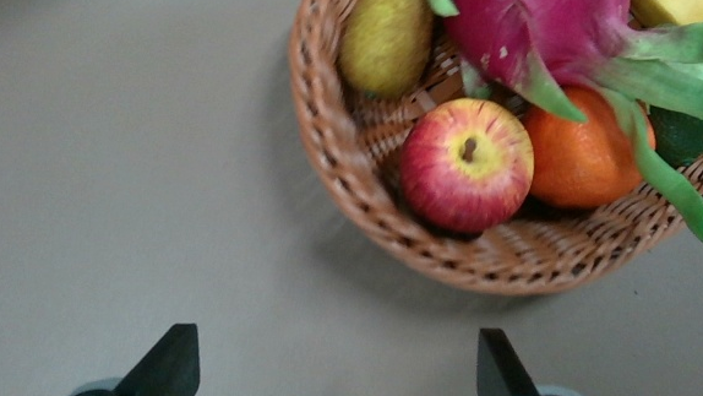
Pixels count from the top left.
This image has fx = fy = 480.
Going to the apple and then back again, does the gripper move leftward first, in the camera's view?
No.

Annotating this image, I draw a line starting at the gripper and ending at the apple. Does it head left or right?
Right.

